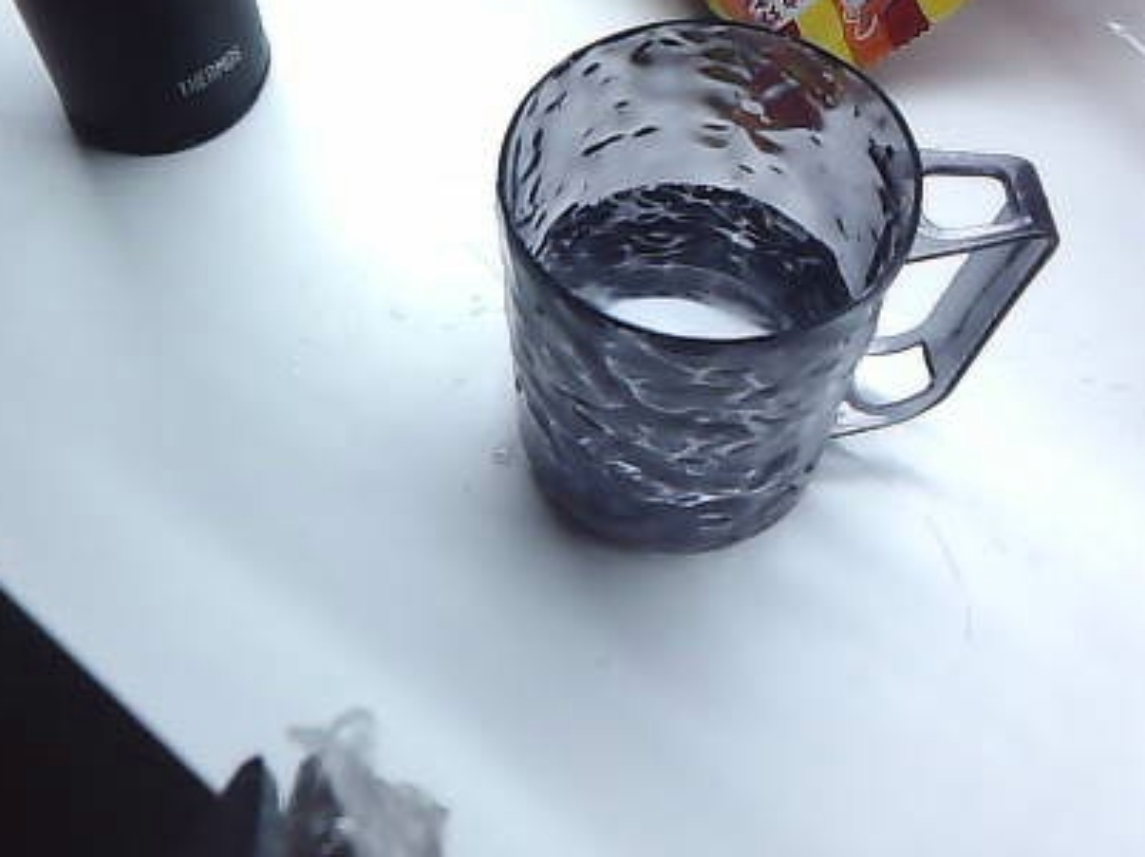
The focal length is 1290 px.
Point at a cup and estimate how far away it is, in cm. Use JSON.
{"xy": [710, 186], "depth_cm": 29.4}
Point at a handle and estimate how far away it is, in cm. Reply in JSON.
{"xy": [1006, 249], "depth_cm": 25.2}
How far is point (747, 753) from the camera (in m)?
0.272
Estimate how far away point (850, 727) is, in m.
0.273
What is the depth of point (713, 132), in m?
0.280
